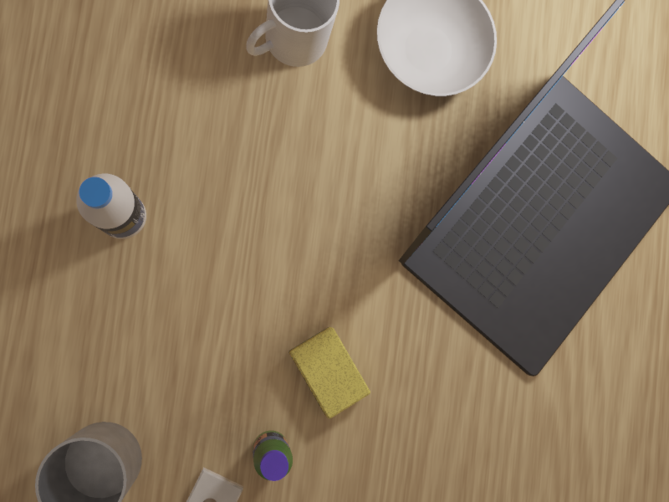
Q1. Pick the nearer of the sponge at (329, 372) and the bottle at (111, 206). Answer in a sentence.
A1. Of the sponge at (329, 372) and the bottle at (111, 206), the lower depth value goes to the bottle.

Q2. need distance the mug at (293, 39) to the bottle at (111, 206)
Answer in a sentence.
A2. Going straight from the mug at (293, 39) to the bottle at (111, 206) covers 289 millimetres.

Q3. Can you tell if the mug at (293, 39) is more than 1000 millimetres away from the camera? (Y/N)
A3. N.

